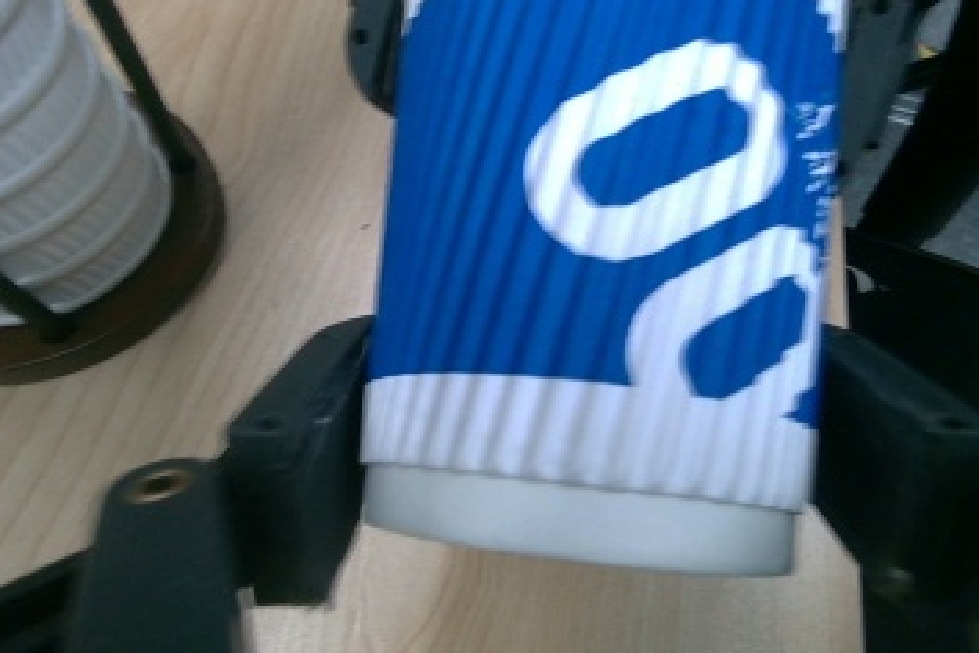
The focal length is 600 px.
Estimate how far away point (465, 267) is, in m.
0.06
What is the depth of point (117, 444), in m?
0.17
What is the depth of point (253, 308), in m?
0.19
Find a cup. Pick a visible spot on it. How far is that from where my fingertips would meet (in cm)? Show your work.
Where the fingertips would meet: pixel (569, 361), depth ≈ 11.4 cm
Cup: pixel (593, 388), depth ≈ 6.0 cm
Forward = object depth - fingertip depth = 6.0 - 11.4 = -5.4 cm
Right of the fingertips ≈ -0.2 cm
Down from the fingertips ≈ -0.1 cm
Total distance = √(forward² + right² + down²) = √((-5.4)² + (-0.2)² + (-0.1)²) = 5.4 cm
